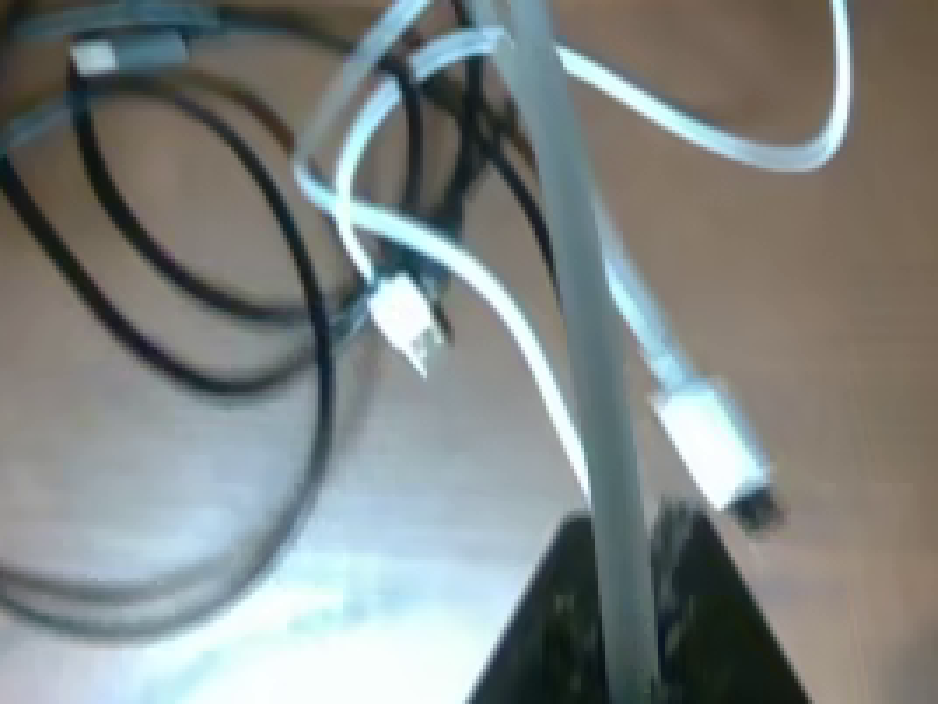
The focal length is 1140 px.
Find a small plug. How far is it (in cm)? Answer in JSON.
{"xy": [400, 306], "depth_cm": 33.9}
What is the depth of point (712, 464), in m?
0.345
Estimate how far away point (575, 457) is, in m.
0.341
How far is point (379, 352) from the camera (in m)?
0.339
